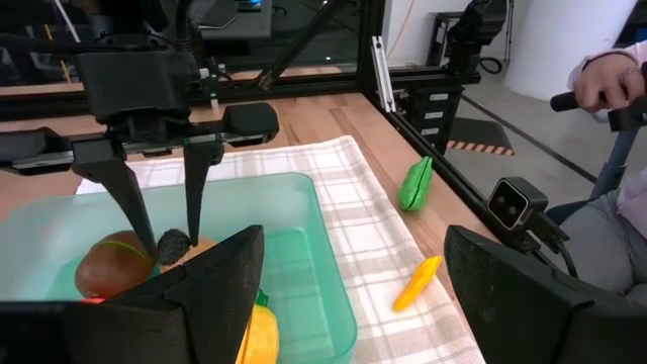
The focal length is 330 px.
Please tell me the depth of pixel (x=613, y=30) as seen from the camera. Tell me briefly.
Along the camera's viewing axis, pixel (x=613, y=30) is 261.0 centimetres out.
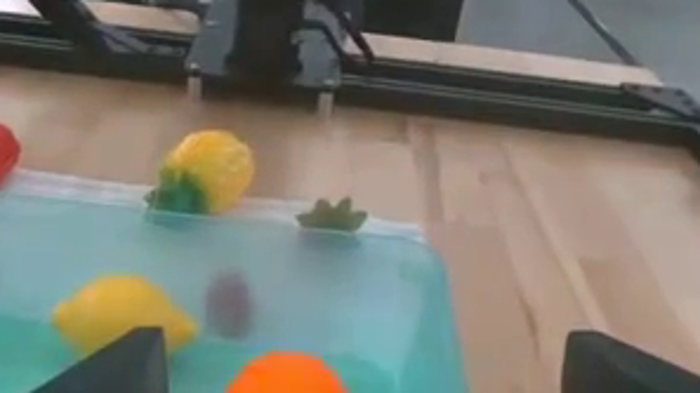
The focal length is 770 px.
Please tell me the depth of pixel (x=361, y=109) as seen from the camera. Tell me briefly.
Along the camera's viewing axis, pixel (x=361, y=109) is 64.5 centimetres out.
